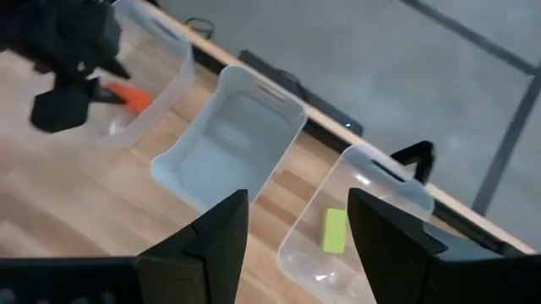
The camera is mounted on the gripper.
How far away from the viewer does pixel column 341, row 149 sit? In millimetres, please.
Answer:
444
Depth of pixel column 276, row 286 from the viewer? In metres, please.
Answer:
0.40
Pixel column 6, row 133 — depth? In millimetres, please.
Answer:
427
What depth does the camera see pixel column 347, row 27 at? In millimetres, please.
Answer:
1547
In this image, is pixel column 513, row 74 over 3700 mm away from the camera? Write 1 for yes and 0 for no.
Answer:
0
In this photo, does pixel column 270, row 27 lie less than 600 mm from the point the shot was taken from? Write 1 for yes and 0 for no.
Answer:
0
